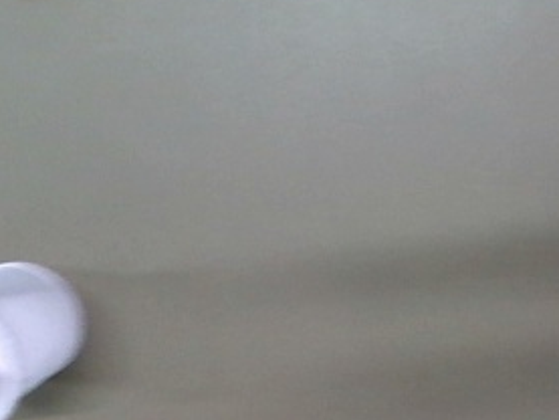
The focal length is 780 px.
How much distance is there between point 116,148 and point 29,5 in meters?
0.099

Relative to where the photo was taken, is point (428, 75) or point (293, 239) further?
point (293, 239)

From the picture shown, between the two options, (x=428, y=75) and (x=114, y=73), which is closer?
(x=428, y=75)

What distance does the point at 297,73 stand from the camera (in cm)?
50.0

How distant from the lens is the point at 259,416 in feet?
1.778

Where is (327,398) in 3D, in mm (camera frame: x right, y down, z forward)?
(33, 129, 531)

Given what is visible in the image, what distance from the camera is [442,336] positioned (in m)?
0.509

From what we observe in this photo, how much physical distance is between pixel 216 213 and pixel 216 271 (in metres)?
0.039

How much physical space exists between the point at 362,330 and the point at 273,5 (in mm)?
214

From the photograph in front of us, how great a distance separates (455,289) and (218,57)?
0.210 meters

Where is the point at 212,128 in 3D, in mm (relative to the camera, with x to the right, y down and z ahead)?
(-40, -51, 515)

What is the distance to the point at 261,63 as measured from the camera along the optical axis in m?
0.503

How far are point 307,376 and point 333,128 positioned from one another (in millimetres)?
168

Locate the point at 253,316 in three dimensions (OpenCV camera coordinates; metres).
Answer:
(-0.016, 0.071, 0.531)

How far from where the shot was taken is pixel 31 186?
0.544m

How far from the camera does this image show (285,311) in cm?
52.7

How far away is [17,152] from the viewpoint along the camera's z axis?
0.541 meters

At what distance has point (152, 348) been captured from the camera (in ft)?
1.796

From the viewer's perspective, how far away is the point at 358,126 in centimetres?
49.8

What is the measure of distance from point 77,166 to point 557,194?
0.309 meters

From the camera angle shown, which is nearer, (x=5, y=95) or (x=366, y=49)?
(x=366, y=49)
